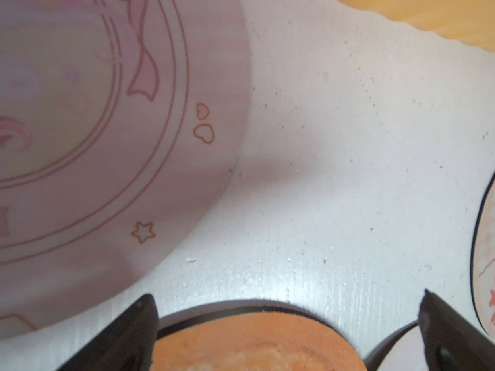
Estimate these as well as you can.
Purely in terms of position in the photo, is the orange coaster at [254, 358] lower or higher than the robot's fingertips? The orange coaster at [254, 358] is lower in the photo.
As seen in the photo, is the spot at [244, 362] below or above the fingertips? In the photo, the spot at [244, 362] is below the fingertips.
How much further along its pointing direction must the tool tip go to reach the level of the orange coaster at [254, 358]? Along the gripper's pointing direction, the orange coaster at [254, 358] lies ahead of the fingertips by 11 mm.
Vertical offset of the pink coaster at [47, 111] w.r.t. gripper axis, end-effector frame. In the wrist view, the vertical jog that puts the tool tip in line with the pink coaster at [47, 111] is 61 mm up.
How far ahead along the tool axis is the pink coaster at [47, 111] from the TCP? Ignoring sideways offset, the pink coaster at [47, 111] is ahead of the fingertips along the tool axis by 25 mm.
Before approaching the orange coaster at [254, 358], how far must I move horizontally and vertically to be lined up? The horizontal and vertical correction to target the orange coaster at [254, 358] is 14 mm left and 48 mm down.
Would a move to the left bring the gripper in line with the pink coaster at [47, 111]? yes
